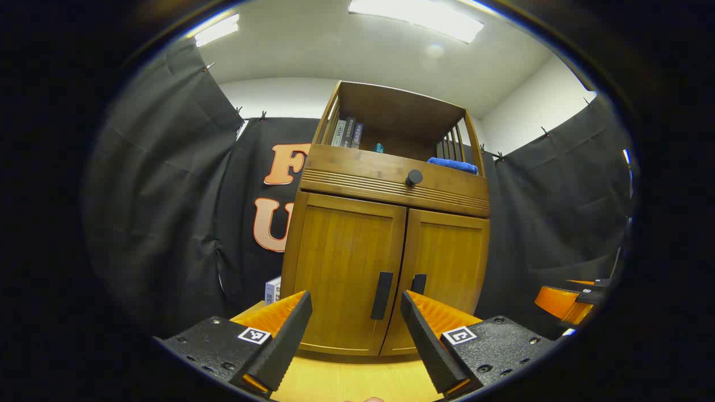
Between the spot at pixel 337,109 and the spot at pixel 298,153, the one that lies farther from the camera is the spot at pixel 298,153.
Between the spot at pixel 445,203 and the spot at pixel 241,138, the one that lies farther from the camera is the spot at pixel 241,138.
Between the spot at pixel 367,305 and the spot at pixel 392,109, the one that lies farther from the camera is the spot at pixel 392,109.
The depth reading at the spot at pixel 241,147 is 37.9 in.
